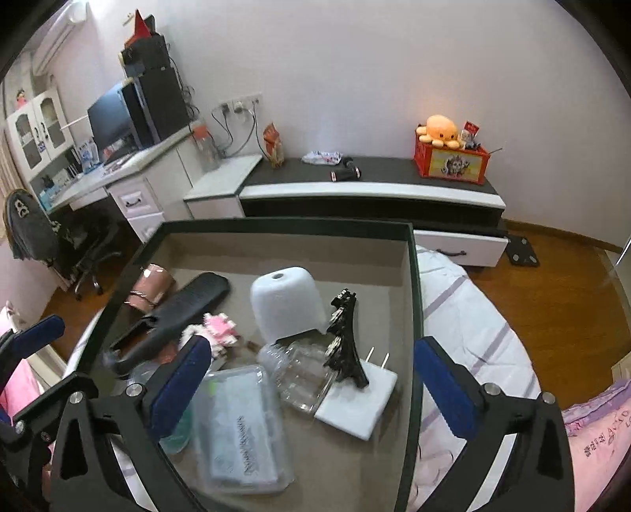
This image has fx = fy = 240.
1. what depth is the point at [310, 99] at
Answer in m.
About 0.952 m.
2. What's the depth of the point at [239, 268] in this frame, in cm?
About 26.1 cm.
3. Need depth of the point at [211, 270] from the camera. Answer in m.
About 0.267 m.
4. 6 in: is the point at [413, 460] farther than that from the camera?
No.
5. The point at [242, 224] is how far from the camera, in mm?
About 237 mm.
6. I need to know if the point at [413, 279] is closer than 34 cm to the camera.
Yes.
